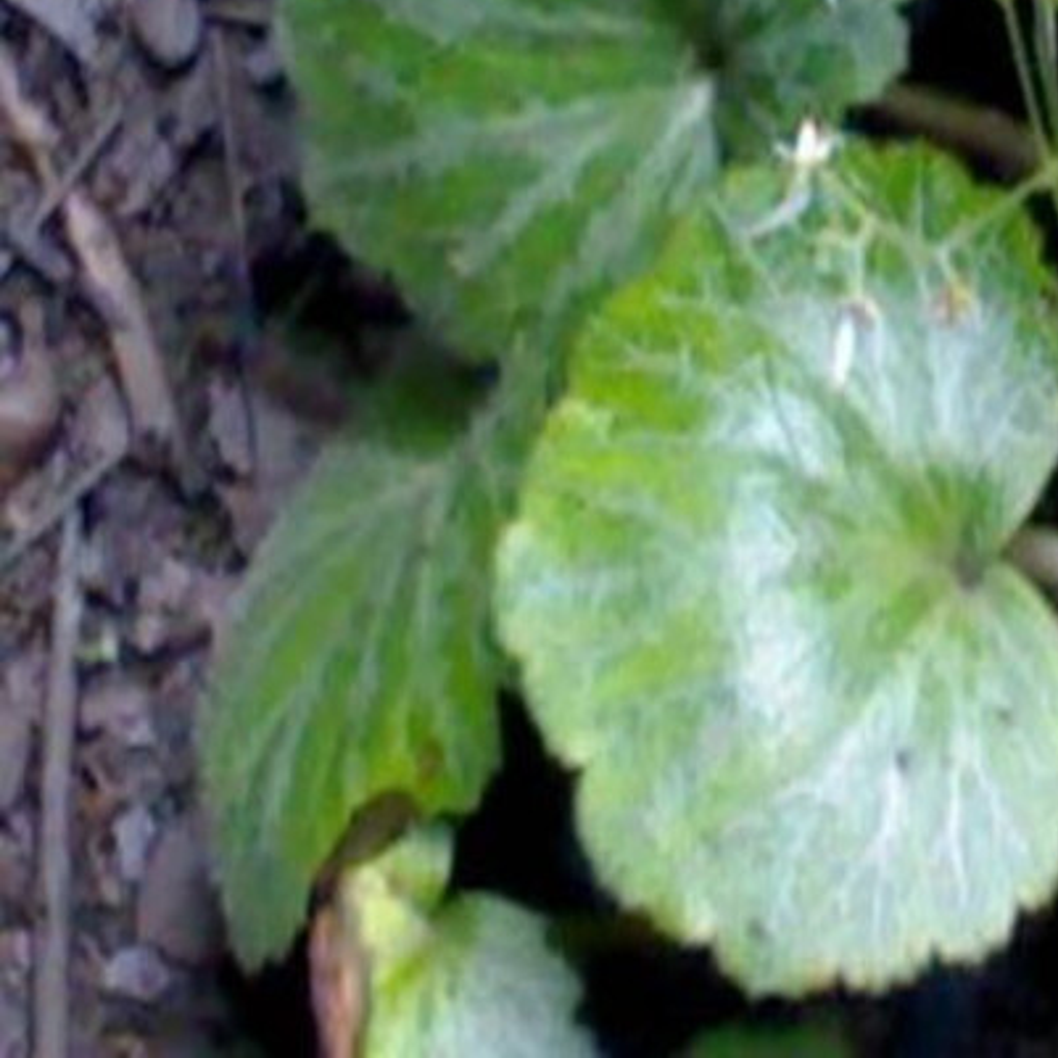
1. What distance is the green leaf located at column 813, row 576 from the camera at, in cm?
Somewhere near 45.6 centimeters.
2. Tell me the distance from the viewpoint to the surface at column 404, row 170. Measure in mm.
The surface at column 404, row 170 sits about 496 millimeters away.
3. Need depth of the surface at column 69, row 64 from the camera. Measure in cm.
Approximately 55.3 centimeters.
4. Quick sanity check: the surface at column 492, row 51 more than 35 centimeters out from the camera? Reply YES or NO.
YES
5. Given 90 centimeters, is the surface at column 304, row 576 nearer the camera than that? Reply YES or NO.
YES
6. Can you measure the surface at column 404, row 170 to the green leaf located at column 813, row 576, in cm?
That's roughly 6.3 centimeters.
